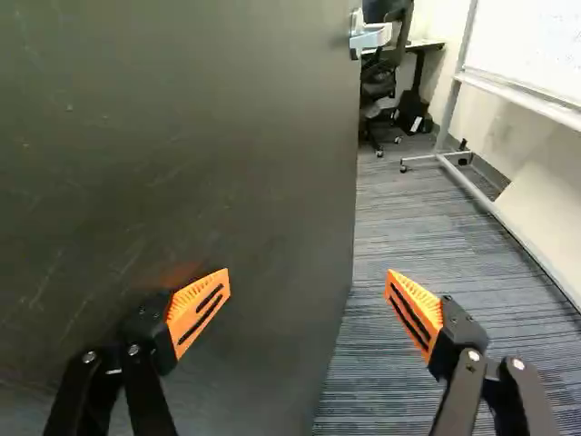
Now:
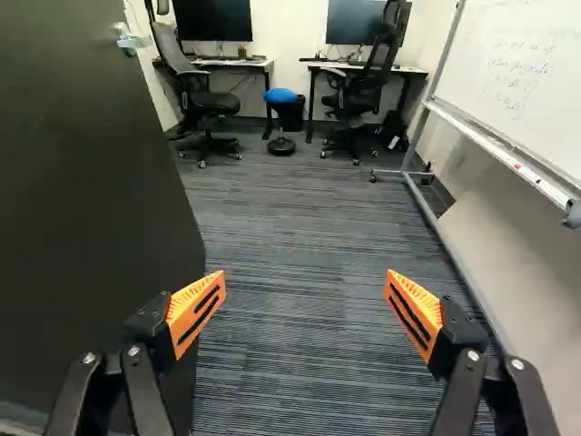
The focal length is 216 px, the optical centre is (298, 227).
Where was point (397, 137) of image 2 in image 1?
[419, 118]
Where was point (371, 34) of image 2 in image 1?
[373, 14]
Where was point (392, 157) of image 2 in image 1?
[418, 141]
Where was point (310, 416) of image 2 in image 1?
out of view
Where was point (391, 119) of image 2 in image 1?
[407, 100]
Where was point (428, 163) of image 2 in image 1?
[462, 140]
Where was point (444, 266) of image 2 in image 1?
[514, 258]
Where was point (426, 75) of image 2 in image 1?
[442, 46]
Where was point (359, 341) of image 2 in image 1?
hidden
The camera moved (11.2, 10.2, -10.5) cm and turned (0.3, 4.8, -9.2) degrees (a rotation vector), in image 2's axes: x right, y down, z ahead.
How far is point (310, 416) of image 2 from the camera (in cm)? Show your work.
Match in image 1: out of view, so can't triangulate
Depth by eye ≈ 78.1 cm
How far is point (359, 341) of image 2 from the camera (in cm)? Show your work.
Match in image 1: hidden, so can't triangulate
Depth by eye ≈ 97.4 cm
